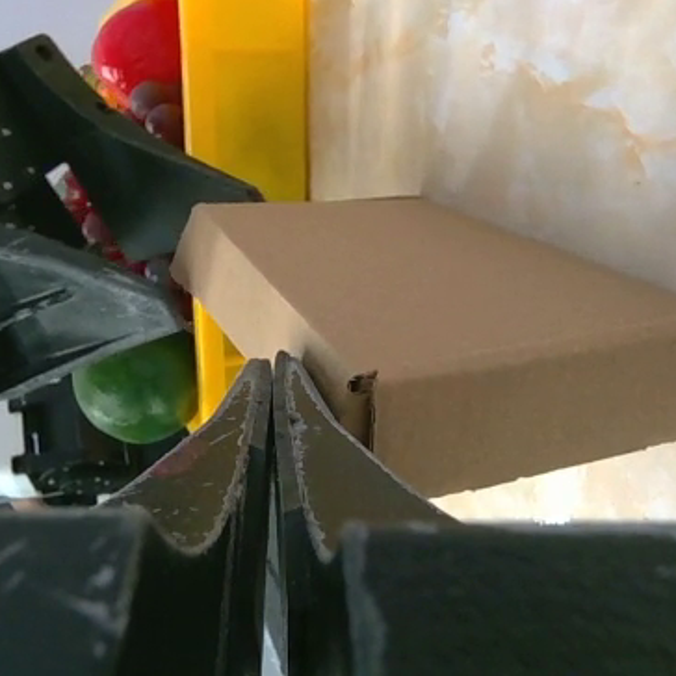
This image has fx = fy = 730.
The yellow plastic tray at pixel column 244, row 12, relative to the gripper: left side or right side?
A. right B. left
B.
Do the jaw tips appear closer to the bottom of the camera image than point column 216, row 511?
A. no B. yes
A.
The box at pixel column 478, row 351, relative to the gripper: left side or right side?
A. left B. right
B.
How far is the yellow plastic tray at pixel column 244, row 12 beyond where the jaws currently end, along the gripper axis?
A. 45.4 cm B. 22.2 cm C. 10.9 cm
B.
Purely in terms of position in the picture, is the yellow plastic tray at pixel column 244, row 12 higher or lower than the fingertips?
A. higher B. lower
A.
